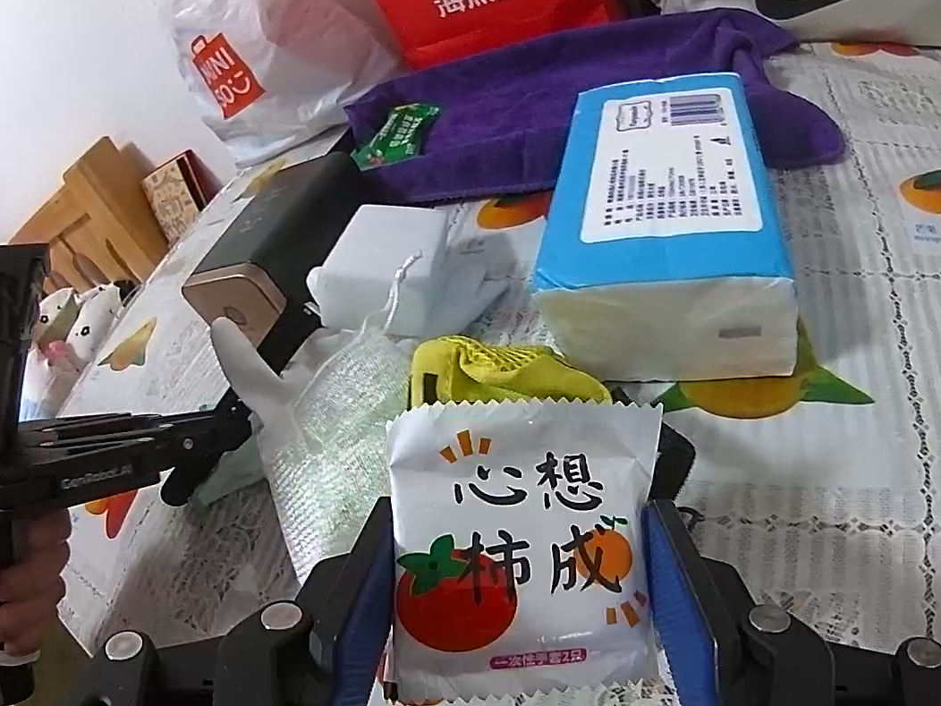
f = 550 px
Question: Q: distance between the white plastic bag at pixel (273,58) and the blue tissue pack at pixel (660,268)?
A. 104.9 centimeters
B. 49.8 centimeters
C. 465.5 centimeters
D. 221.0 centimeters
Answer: B

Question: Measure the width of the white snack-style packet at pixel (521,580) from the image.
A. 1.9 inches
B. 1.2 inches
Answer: A

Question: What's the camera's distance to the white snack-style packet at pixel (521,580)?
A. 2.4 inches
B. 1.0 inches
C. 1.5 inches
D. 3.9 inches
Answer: D

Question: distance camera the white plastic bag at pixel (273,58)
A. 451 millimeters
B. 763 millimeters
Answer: A

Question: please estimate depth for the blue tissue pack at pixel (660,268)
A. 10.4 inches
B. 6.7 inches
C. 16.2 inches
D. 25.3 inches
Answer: B

